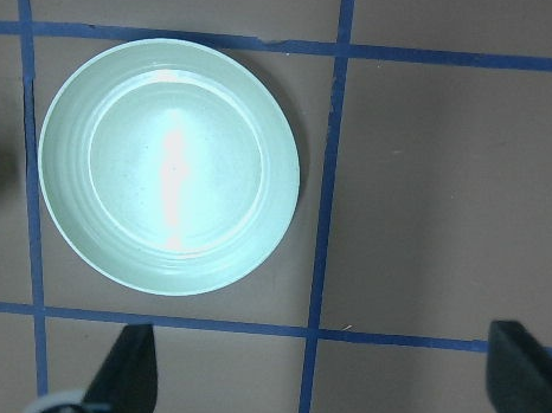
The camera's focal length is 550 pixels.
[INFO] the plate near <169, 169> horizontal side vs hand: Left
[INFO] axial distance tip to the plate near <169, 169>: 27.5 cm
